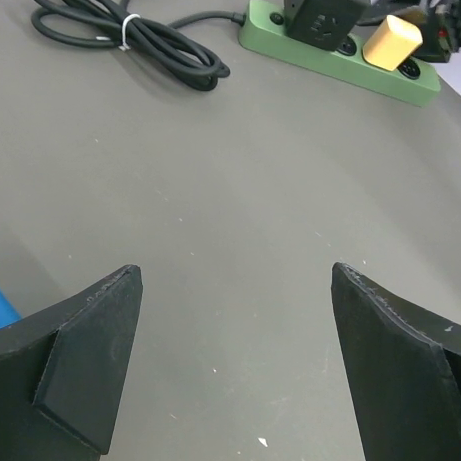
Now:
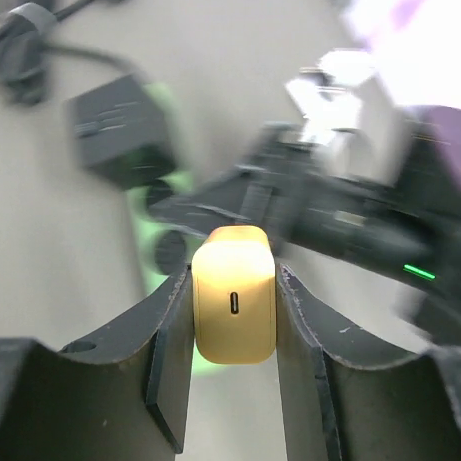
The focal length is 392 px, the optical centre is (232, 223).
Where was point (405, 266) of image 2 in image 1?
moved
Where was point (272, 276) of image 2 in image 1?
moved
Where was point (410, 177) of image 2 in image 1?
moved
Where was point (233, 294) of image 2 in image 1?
moved
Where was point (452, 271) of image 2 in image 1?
moved
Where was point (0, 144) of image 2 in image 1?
[74, 169]
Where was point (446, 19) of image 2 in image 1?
out of view
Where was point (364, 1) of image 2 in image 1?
out of view
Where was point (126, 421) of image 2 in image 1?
on the gripper
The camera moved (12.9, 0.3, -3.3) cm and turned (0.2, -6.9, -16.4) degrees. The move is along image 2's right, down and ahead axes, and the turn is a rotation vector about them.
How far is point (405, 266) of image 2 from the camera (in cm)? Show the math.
Same point in image 1: it moved, so can't triangulate
Estimated depth ≈ 24.8 cm
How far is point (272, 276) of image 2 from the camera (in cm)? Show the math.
Same point in image 1: it moved, so can't triangulate
Estimated depth ≈ 12.9 cm
